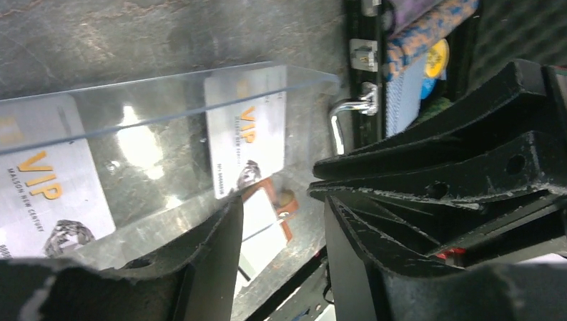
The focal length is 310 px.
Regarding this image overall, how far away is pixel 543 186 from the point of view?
0.101 meters

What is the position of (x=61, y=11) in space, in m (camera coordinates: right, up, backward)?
(-0.101, 0.068, -0.141)

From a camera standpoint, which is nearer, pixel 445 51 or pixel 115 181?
pixel 115 181

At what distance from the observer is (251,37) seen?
216 mm

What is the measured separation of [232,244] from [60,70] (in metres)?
0.121

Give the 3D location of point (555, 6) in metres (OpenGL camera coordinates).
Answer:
(0.319, 0.180, -0.358)

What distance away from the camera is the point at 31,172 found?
0.155 meters

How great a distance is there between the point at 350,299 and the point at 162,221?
17.2cm

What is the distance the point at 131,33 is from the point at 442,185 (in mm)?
173

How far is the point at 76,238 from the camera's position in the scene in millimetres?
183

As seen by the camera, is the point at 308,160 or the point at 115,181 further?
the point at 308,160

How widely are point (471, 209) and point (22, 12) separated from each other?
0.215m

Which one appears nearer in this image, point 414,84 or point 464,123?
point 464,123

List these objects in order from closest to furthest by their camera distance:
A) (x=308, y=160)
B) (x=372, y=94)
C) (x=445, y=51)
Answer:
(x=372, y=94) < (x=308, y=160) < (x=445, y=51)

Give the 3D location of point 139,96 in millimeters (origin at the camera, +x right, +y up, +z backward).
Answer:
(-83, 37, -178)

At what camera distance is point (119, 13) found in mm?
157

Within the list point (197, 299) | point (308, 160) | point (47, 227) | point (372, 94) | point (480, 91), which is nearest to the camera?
point (197, 299)

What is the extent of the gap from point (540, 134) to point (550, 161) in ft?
0.034

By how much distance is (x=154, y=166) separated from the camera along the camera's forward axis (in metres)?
0.201

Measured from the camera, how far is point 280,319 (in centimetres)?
40.5

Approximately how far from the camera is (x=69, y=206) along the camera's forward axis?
0.570 feet

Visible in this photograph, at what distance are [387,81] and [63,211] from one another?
26.8 centimetres

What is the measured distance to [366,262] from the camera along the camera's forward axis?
7.2 centimetres
